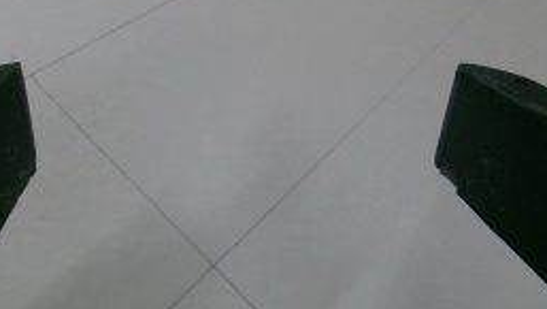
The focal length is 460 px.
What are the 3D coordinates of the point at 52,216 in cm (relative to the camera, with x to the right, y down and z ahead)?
(-6.5, 1.8, 12.8)

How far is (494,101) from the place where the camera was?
0.280 feet

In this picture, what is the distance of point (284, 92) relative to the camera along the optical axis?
0.176m

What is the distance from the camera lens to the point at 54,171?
135mm

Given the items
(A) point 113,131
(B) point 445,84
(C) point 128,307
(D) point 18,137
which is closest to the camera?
(D) point 18,137

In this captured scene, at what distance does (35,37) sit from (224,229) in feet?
0.337

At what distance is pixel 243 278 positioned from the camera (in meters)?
0.135

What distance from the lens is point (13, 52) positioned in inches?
6.15

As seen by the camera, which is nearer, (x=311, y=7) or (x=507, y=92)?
(x=507, y=92)

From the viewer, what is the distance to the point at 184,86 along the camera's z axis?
16.6 cm

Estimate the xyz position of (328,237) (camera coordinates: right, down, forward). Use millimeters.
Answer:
(16, 25, 149)

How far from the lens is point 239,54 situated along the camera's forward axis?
18.2 centimetres

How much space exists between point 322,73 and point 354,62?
0.017 meters

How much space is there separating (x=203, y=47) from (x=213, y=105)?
0.095 feet

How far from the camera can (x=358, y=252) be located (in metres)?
0.149

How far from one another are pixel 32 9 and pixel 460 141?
0.528 feet

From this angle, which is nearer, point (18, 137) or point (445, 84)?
point (18, 137)

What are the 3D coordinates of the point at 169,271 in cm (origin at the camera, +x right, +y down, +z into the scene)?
(-3.0, 3.3, 13.0)

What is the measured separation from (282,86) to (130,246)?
83mm

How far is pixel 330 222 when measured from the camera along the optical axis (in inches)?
5.97

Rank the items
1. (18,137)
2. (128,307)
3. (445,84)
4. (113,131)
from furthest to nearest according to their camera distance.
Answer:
1. (445,84)
2. (113,131)
3. (128,307)
4. (18,137)

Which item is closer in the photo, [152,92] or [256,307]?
[256,307]

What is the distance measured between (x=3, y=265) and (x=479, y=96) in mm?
121
